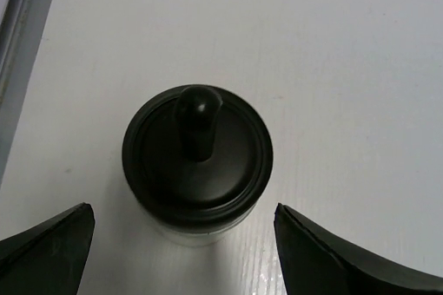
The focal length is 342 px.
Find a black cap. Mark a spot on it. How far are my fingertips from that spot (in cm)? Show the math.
Where the fingertips would meet: at (183, 213), depth ~ 14.9 cm
Black cap: at (197, 157), depth ~ 12.9 cm
Ahead = object depth - fingertip depth = 12.9 - 14.9 = -2.0 cm
Right of the fingertips ~ 0.6 cm
Down from the fingertips ~ -2.3 cm
Straight-line distance = sqrt(ahead**2 + right**2 + down**2) = sqrt((-2.0)**2 + 0.6**2 + (-2.3)**2) = 3.1 cm
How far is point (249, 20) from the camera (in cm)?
27.8
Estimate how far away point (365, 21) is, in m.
0.28
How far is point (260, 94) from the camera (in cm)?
26.1
